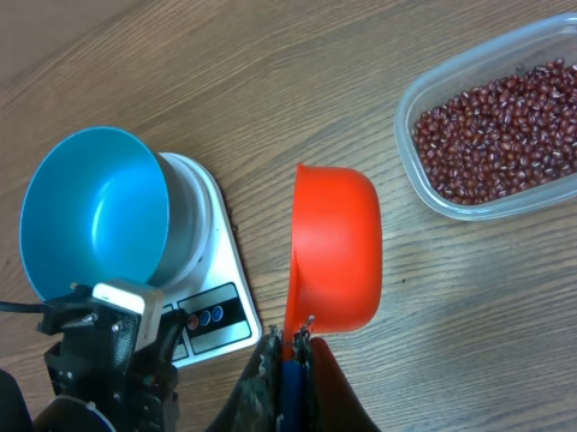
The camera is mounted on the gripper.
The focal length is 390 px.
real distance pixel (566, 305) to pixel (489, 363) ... 7.5 cm.
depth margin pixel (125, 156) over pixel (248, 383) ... 31.5 cm.
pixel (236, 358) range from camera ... 38.8 cm.
